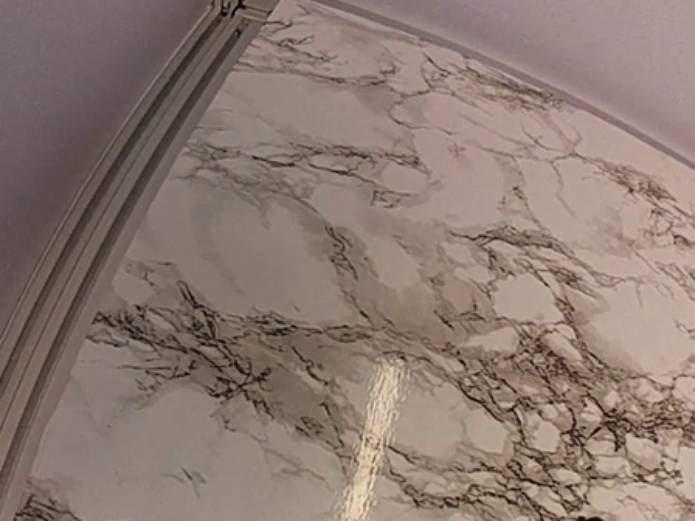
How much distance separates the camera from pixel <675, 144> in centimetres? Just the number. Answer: 51.5
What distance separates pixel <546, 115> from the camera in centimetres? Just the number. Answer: 46.4
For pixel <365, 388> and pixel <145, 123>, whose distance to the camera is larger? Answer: pixel <145, 123>
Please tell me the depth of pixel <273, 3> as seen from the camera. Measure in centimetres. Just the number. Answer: 46.0
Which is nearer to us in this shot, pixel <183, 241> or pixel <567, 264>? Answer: pixel <183, 241>
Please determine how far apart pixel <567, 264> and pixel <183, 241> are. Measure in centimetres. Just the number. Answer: 28.2
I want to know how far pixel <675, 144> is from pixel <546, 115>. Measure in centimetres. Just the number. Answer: 19.5
